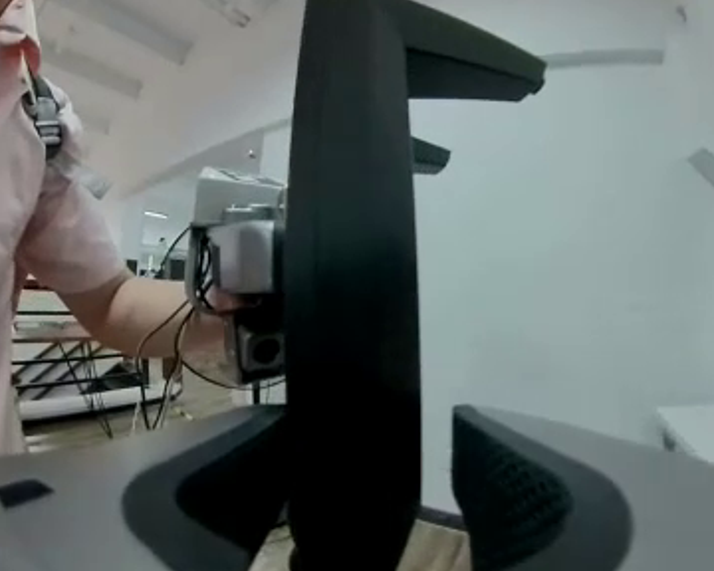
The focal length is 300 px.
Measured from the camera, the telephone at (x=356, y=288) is 9 centimetres away.
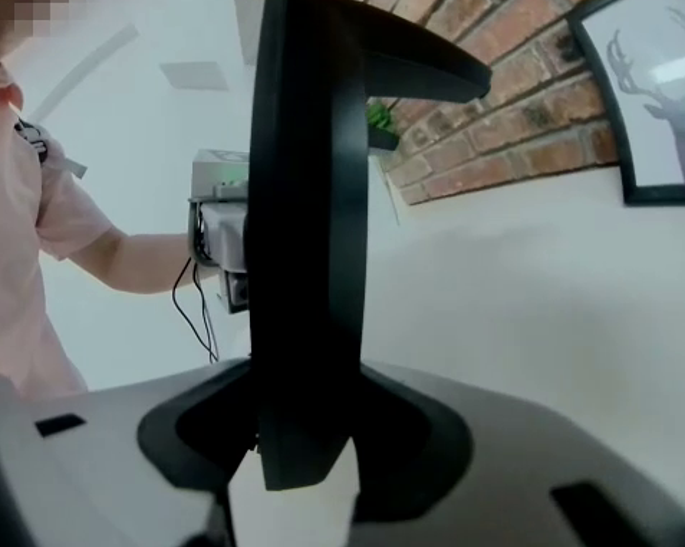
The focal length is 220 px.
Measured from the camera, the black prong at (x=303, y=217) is 7 centimetres away.
